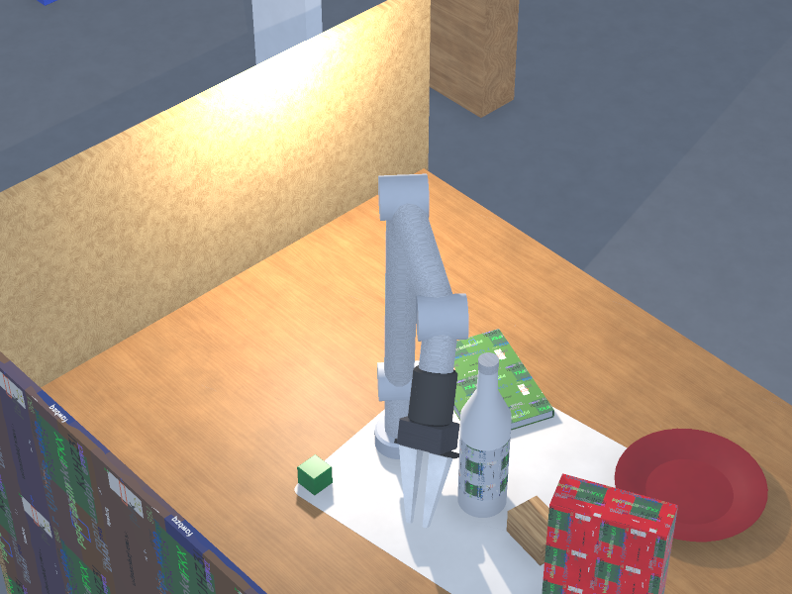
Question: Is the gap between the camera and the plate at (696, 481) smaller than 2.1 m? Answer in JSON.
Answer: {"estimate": false}

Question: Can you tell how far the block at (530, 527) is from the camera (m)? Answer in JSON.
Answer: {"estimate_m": 2.57}

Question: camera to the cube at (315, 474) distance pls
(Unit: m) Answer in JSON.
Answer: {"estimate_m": 2.66}

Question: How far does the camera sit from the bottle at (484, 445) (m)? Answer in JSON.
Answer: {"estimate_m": 2.54}

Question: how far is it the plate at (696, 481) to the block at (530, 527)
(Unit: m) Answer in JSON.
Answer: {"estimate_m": 0.30}

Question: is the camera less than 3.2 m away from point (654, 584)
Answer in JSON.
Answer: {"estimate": true}

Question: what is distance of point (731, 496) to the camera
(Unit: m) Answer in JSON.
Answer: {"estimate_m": 2.67}

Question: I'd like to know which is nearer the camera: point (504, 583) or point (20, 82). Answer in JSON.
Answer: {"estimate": "point (504, 583)"}

